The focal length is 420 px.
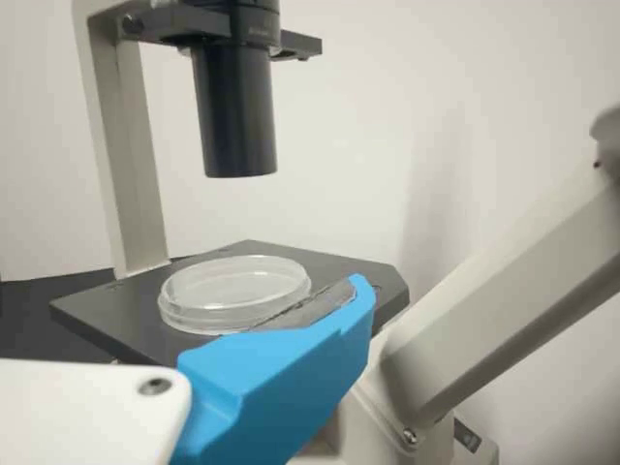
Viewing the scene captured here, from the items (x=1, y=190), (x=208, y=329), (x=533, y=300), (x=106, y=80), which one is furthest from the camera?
(x=1, y=190)

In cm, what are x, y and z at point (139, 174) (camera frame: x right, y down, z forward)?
(-14.5, -4.8, 35.7)

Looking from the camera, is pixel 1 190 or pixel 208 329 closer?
pixel 208 329

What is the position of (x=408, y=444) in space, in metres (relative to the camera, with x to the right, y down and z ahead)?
(0.043, 0.094, 0.188)

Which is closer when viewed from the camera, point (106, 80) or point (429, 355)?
point (429, 355)

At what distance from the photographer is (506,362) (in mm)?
168

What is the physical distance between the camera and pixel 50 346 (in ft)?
2.156

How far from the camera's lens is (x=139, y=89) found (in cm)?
34.9

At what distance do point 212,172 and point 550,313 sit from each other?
0.615ft

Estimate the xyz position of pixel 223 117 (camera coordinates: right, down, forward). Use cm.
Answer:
(-5.0, -6.6, 24.3)

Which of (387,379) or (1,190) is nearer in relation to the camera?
(387,379)

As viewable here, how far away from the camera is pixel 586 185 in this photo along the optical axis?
141 mm

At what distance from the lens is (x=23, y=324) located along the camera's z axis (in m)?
0.739

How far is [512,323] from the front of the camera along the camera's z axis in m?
0.159

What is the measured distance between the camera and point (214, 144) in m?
0.248

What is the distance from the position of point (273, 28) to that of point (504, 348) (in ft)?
0.668

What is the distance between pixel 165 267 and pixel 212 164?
128 millimetres

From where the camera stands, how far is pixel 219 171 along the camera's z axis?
250mm

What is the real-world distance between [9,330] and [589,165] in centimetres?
85.0

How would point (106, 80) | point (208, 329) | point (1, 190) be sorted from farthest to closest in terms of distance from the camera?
1. point (1, 190)
2. point (106, 80)
3. point (208, 329)

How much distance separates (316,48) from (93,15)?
166 millimetres

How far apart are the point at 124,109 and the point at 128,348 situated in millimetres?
207

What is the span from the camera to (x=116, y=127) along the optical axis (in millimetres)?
337
